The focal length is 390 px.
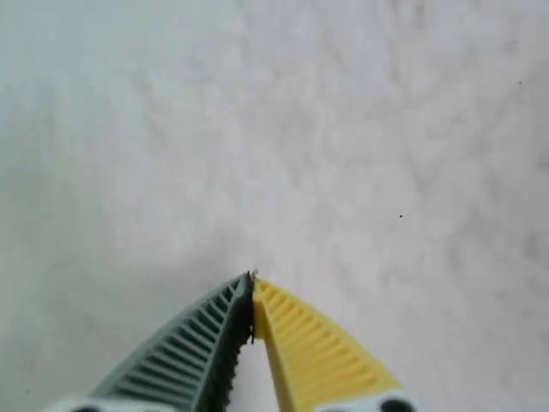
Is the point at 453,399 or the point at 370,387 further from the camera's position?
the point at 453,399

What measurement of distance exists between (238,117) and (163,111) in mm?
30

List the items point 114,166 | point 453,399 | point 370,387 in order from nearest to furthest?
1. point 370,387
2. point 453,399
3. point 114,166

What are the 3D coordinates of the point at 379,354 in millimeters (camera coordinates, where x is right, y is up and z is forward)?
(35, -50, 131)

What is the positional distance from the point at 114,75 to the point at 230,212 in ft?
0.248

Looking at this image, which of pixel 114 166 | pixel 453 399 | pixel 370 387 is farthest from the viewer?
pixel 114 166

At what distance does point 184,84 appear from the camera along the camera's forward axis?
15.6 centimetres

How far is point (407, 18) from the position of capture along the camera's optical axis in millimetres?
156

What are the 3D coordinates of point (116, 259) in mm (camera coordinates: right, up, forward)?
(-59, -20, 142)

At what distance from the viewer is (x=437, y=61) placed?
15.2 cm

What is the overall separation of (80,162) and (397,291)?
12.8 centimetres

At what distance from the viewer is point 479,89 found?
0.486 feet

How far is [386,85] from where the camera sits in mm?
151

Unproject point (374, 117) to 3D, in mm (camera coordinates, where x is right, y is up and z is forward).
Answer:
(38, 34, 148)

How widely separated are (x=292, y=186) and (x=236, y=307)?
54mm

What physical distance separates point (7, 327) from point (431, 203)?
0.522 feet

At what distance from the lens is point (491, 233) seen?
0.449 ft

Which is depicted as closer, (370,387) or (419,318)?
(370,387)

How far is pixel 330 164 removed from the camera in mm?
145

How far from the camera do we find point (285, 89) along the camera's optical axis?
0.501 ft

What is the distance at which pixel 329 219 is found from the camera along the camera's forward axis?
0.463 feet
